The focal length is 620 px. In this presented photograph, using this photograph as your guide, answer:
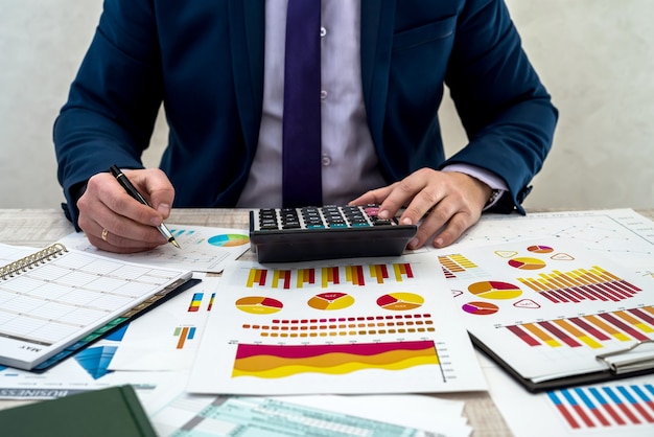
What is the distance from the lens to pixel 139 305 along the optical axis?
54 centimetres

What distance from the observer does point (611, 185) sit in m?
1.65

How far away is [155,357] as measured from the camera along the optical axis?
46 cm

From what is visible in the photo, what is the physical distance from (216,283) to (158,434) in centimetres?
23

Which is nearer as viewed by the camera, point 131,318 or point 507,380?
point 507,380

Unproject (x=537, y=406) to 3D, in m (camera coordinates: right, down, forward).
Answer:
(0.14, 0.12, 0.40)

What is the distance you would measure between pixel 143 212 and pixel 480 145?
463 mm

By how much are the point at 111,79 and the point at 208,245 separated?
361 millimetres

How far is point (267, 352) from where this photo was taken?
0.46m

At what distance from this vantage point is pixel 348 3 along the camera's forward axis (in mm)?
882

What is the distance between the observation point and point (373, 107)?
0.90 m

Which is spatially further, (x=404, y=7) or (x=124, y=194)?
(x=404, y=7)

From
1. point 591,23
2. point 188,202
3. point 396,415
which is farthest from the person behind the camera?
point 591,23

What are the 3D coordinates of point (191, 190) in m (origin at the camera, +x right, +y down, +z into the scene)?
(-0.22, -0.04, 0.99)

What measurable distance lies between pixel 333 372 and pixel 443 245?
30 centimetres

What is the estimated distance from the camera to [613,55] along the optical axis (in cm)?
152

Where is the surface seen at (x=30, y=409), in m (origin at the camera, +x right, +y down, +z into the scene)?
(-0.18, 0.12, 0.39)

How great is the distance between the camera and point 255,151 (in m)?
0.92

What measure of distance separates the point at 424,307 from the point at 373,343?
75 mm

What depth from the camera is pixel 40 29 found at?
59.6 inches

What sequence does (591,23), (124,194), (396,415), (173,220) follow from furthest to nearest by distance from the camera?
1. (591,23)
2. (173,220)
3. (124,194)
4. (396,415)

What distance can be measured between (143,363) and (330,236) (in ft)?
0.76

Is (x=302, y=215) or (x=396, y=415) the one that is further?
(x=302, y=215)
